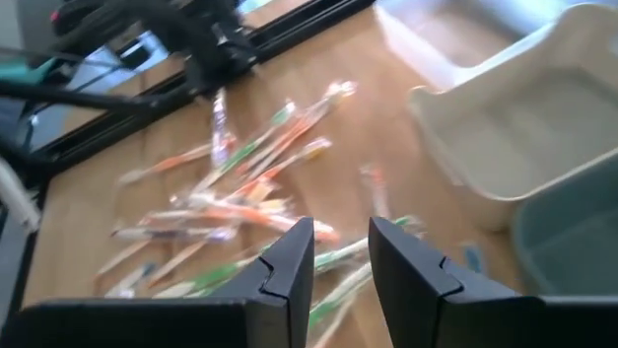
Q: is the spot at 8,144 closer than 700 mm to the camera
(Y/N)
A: Y
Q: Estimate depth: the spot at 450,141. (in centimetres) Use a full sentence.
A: Measured from the camera, the spot at 450,141 is 34.0 cm away.
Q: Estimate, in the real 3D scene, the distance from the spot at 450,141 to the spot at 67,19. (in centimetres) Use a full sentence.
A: Going straight from the spot at 450,141 to the spot at 67,19 covers 89.5 cm.
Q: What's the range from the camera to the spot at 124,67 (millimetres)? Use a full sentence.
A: The z-distance from the camera to the spot at 124,67 is 682 mm.
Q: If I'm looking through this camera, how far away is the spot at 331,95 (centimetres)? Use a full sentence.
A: Seen from the camera, the spot at 331,95 lies at a depth of 42.2 cm.
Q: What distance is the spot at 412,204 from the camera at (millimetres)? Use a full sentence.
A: From the viewpoint of this photo, the spot at 412,204 is 319 mm away.
